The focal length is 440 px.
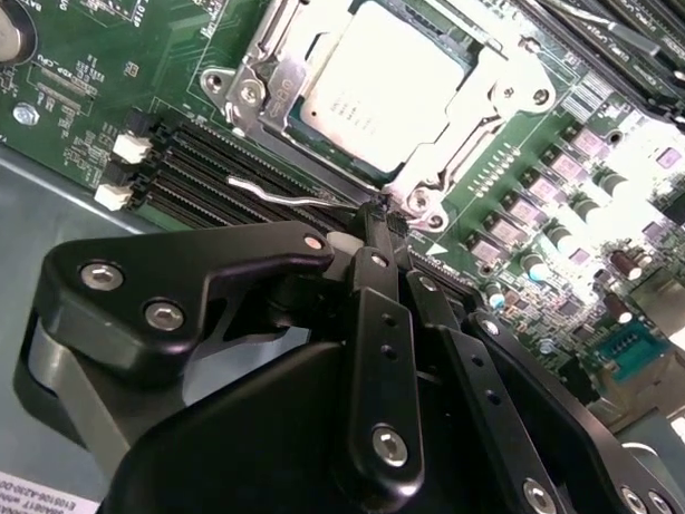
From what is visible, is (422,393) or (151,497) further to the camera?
(422,393)

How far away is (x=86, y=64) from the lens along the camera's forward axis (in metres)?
0.146

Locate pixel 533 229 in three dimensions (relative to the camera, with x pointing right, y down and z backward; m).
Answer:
(0.075, -0.011, -0.172)

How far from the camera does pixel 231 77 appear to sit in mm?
146

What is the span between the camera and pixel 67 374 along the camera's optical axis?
0.070m

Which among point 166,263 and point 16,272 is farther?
point 16,272

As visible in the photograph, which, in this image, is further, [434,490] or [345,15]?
[345,15]

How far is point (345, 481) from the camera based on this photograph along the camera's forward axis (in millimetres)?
61

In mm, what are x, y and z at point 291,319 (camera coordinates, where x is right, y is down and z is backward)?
(-13, 15, -109)

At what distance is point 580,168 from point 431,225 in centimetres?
5.5

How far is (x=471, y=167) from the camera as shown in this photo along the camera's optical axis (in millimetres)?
161

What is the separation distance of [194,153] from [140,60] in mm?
34

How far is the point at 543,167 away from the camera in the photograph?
0.158 meters

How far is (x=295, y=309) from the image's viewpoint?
10.8cm

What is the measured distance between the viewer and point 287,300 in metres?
0.107

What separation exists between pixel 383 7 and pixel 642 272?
0.147 metres

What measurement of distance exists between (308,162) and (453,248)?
2.65 inches
